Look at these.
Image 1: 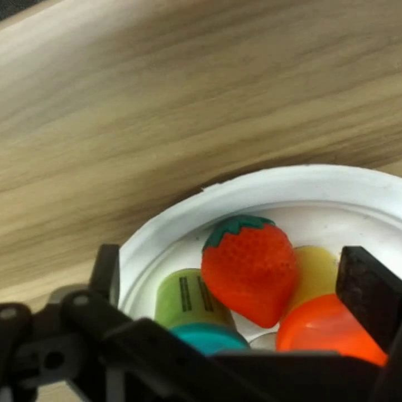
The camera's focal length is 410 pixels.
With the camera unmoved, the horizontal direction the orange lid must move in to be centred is left.
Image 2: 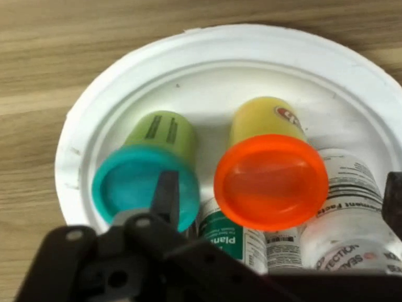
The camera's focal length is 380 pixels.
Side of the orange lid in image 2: right.
